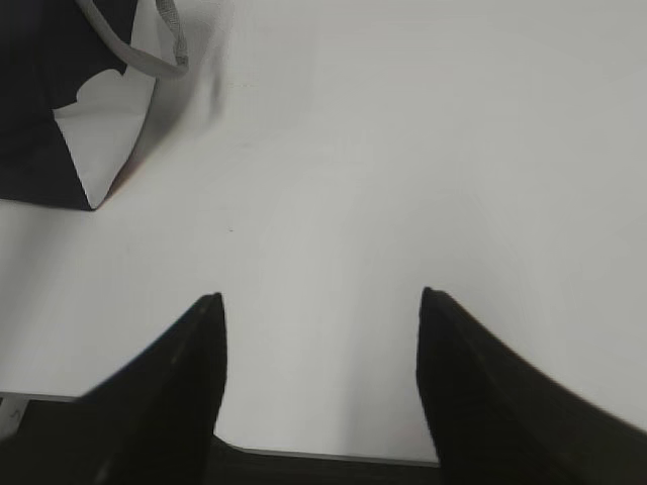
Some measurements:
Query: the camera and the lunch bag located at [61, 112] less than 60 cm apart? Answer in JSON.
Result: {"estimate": true}
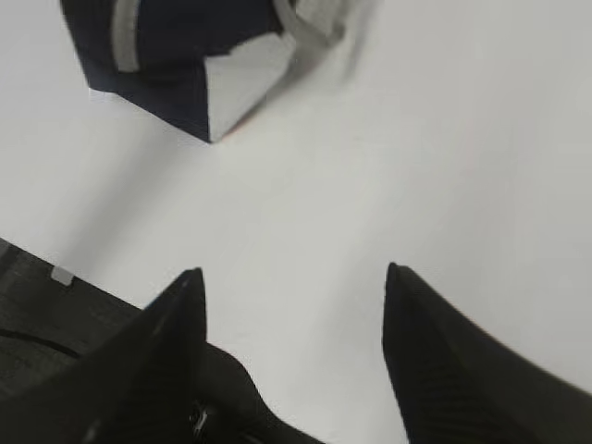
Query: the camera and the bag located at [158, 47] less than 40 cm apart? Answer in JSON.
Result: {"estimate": true}
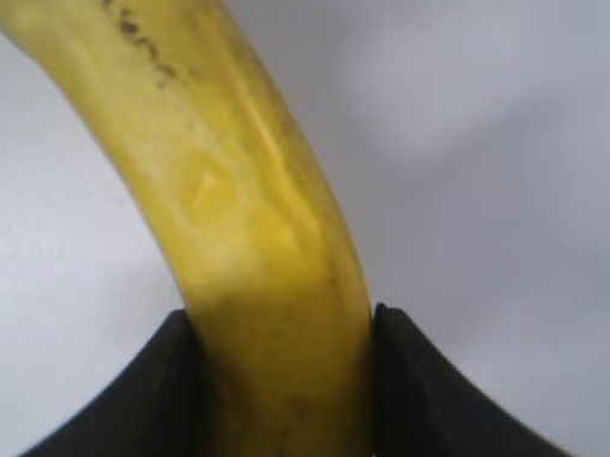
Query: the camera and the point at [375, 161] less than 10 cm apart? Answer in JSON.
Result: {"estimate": false}
